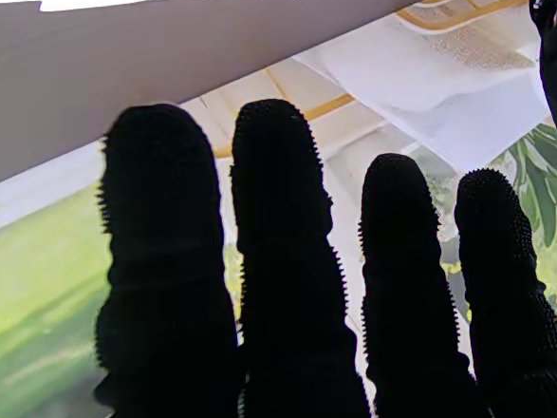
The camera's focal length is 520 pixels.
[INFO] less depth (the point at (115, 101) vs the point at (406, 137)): point at (115, 101)
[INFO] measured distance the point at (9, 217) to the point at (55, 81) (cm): 17.2
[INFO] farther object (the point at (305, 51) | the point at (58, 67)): point at (305, 51)
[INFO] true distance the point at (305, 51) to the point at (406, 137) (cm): 14.6
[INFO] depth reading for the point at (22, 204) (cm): 50.8
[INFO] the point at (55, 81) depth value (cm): 38.1
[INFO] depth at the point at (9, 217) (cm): 50.5
